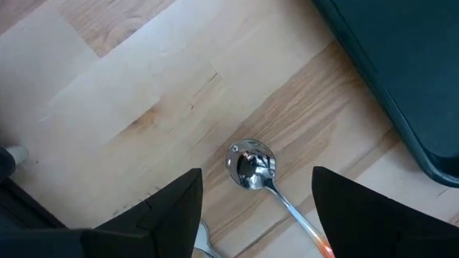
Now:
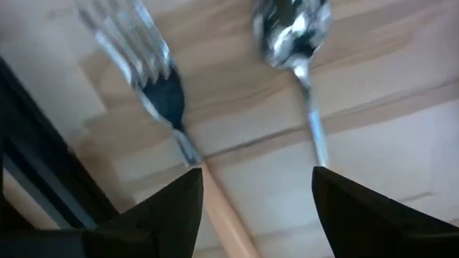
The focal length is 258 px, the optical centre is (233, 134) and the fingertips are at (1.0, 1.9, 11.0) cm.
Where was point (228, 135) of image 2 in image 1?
[241, 240]
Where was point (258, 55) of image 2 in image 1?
[241, 186]
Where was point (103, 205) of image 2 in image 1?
out of view
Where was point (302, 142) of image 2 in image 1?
[291, 225]
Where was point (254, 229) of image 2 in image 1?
out of view
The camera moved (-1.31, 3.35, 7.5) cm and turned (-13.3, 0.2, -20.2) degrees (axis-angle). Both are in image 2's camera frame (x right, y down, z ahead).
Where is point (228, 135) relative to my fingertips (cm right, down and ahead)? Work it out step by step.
Same point in image 1: (241, 240)
Lens distortion: small
With the camera's turn undone = (241, 240) rotated by (13.3, -0.2, 20.2) degrees = (215, 173)
Disparity in y = 173 - 135 = 38 px
Pixels from centre = 173 - 134 = 39 px
Depth = (focal length · move down - pixels from centre · move ahead) / disparity = (258 · 3.35 - 39 · 7.5) / 38 = (864.3 - 292.5) / 38 = 571.8 / 38 = 15.0 cm
Right of the camera = (x - centre x) · depth / focal length = (228 - 233) · 15.0 / 258 = -0.3 cm
Down from the camera = (y - centre y) · depth / focal length = (135 - 134) · 15.0 / 258 = 0.1 cm
From the fingertips = (right, down, depth) - fingertips = (-0.3, 0.1, 15.0) - (1.0, 1.9, 11.0) = (-1.3, -1.8, 4.0) cm
Between the fingers? no
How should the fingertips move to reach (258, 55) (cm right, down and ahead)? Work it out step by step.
Same point in image 1: (241, 186)
Lens distortion: small
With the camera's turn undone = (241, 186) rotated by (13.3, -0.2, 20.2) degrees = (232, 126)
Disparity in y = 126 - 55 = 71 px
Pixels from centre = 126 - 134 = -8 px
Depth = (focal length · move down - pixels from centre · move ahead) / disparity = (258 · 3.35 - (-8) · 7.5) / 71 = (864.3 - (-60)) / 71 = 924.3 / 71 = 13.0 cm
Right of the camera = (x - centre x) · depth / focal length = (258 - 233) · 13.0 / 258 = 1.3 cm
Down from the camera = (y - centre y) · depth / focal length = (55 - 134) · 13.0 / 258 = -4.0 cm
From the fingertips = (right, down, depth) - fingertips = (1.3, -4.0, 13.0) - (1.0, 1.9, 11.0) = (0.3, -5.9, 2.0) cm
Between the fingers? no
